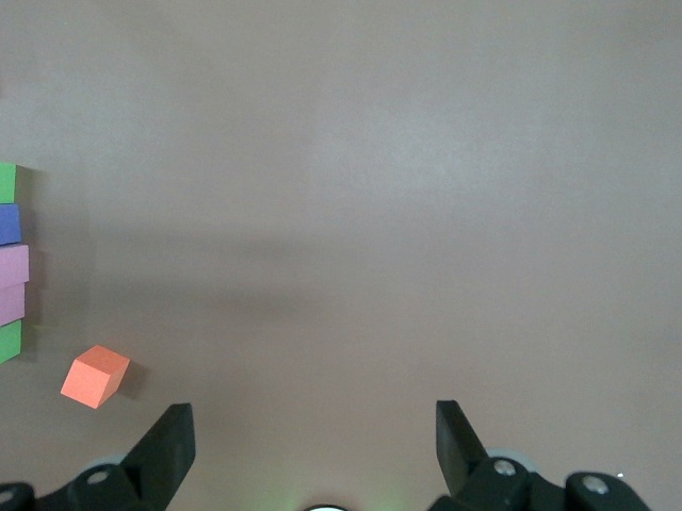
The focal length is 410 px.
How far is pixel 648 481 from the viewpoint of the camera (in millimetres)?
707

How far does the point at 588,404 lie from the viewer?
2.239 feet

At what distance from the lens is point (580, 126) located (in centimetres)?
60.4

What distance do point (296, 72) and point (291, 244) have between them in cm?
25.4

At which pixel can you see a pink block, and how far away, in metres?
[13,266], 0.629 metres

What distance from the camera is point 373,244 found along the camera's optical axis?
64.3 centimetres

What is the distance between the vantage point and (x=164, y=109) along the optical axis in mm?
613

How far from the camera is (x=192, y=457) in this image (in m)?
0.16

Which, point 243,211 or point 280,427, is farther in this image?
point 280,427

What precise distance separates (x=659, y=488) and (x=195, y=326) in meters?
0.84

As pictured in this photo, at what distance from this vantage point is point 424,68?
0.59 meters

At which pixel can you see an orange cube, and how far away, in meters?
(95, 376), 0.630 meters

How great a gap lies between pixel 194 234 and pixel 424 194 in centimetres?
36.3

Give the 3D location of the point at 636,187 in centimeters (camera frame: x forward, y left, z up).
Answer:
(61.8, -44.4, 10.5)

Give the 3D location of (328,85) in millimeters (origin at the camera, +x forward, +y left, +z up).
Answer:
(602, 22, 251)

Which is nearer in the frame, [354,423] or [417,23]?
[417,23]

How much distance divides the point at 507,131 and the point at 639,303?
1.148 ft

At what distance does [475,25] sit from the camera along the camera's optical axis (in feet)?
1.91
